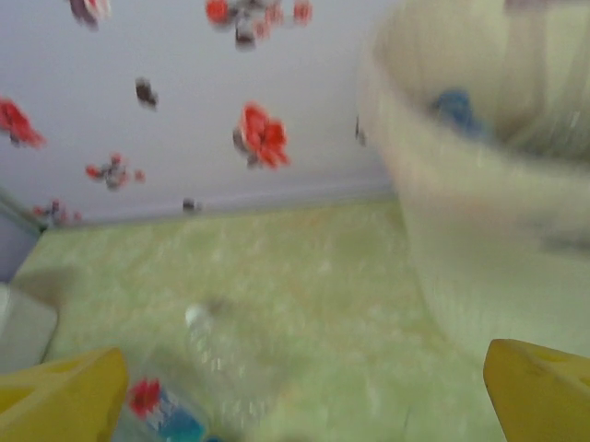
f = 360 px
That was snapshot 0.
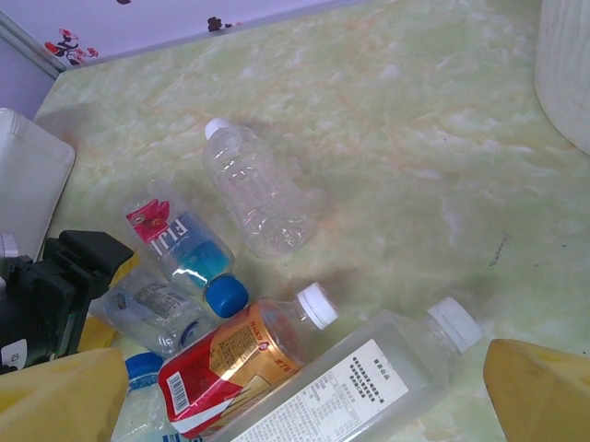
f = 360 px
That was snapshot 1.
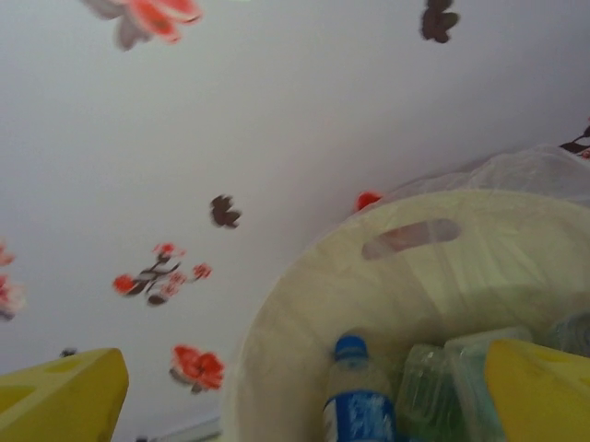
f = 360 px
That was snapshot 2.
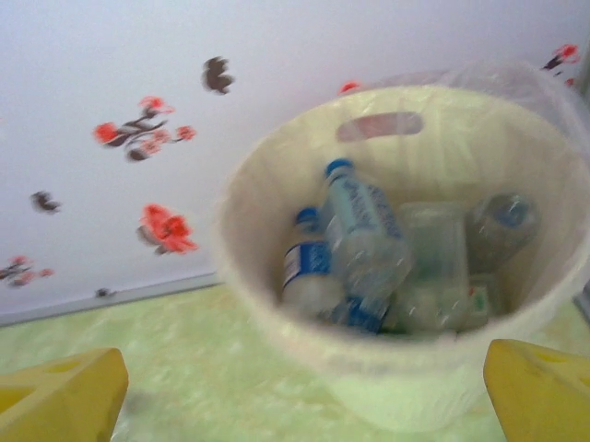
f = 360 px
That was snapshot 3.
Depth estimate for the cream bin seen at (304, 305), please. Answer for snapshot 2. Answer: 31.8 cm
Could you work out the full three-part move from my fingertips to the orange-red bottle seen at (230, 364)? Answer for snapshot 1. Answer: left 4.5 cm / down 11.0 cm / forward 10.4 cm
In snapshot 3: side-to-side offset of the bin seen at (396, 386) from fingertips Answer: right 6.9 cm
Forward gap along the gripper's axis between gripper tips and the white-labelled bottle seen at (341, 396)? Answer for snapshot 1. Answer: 7.1 cm
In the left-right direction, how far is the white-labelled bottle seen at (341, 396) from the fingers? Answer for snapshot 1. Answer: right 2.3 cm
